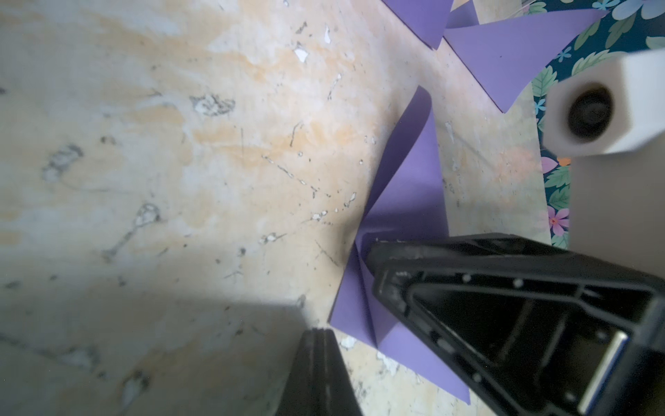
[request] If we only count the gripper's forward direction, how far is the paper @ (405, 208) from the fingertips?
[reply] 5.1 cm
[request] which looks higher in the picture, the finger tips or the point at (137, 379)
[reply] the finger tips
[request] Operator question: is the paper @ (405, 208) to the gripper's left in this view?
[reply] no
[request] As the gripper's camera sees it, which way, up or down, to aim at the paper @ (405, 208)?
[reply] up
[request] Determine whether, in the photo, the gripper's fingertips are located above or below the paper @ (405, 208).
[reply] below
